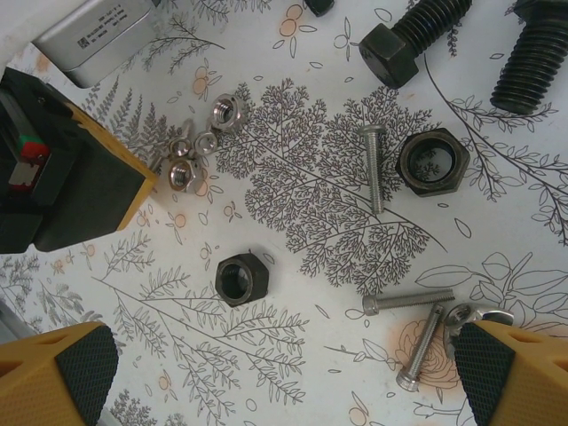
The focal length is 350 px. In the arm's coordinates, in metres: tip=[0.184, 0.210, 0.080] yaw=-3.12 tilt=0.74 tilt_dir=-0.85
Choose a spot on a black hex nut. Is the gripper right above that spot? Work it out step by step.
Black hex nut: at (240, 278)
Going straight down, the gripper lands at: (360, 304)
Offset right in the picture ≈ -0.064 m
Offset up in the picture ≈ 0.007 m
Picture right, in the arm's axes = (cos(yaw), sin(yaw)) = (cos(-3.12), sin(-3.12)) = (-1.000, -0.022)
Picture up, in the arm's axes = (-sin(yaw), cos(yaw)) = (0.022, -1.000)
Move = offset right · picture right + offset up · picture up = -0.064 · (-1.000, -0.022) + 0.007 · (0.022, -1.000) = (0.064, -0.006) m
New position = tip + move = (0.184, 0.210) + (0.064, -0.006) = (0.248, 0.204) m
Distance to move = √(0.064² + (-0.006)²) = 0.064 m
Lined up (within 0.02 m)? 0.064 ≥ 0.02, so no
